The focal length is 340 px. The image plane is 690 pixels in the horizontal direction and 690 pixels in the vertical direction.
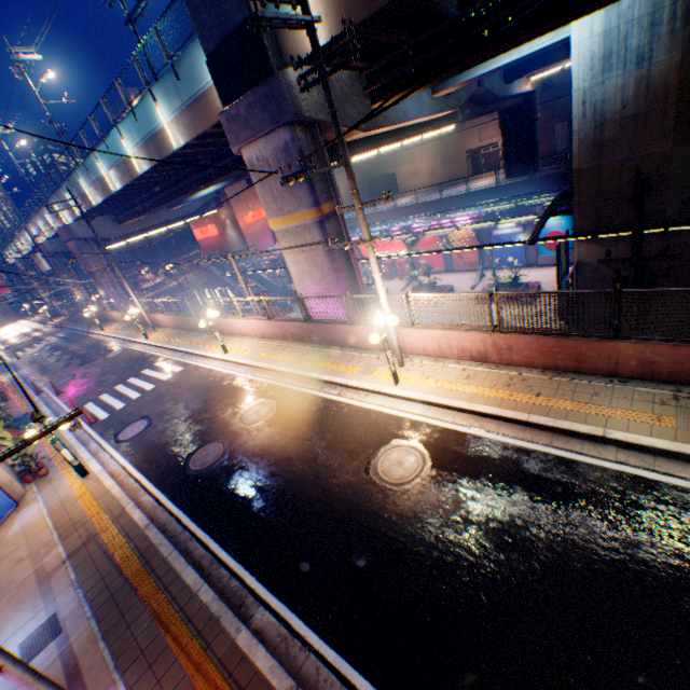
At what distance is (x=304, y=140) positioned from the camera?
12125 mm

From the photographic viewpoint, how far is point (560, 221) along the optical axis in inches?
1053

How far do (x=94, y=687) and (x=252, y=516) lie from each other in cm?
347

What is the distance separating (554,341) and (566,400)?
1468 millimetres

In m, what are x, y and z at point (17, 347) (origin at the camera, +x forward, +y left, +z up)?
(38.72, 36.72, -0.30)

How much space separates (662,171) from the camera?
1370 centimetres

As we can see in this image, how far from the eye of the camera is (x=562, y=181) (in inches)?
1003

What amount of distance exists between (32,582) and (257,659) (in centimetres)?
649

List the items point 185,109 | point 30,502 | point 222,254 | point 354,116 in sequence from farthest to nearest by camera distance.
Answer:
point 222,254
point 185,109
point 354,116
point 30,502

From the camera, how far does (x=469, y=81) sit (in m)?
16.3

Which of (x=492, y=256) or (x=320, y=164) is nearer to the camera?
(x=320, y=164)

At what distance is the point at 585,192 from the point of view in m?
15.5

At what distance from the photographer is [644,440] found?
6.51 meters

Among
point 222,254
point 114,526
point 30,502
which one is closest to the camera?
point 114,526

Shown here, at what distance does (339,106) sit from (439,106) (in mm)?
8190

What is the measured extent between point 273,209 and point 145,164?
11.2 meters

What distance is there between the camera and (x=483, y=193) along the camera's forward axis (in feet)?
95.6

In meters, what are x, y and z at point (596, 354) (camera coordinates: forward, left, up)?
(8.01, -5.84, -0.21)

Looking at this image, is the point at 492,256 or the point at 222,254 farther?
the point at 222,254

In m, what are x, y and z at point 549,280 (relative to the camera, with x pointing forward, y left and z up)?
(26.81, -15.88, 4.99)

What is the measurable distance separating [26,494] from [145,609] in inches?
323

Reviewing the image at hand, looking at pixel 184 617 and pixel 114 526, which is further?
pixel 114 526

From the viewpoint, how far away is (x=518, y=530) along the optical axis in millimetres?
5988
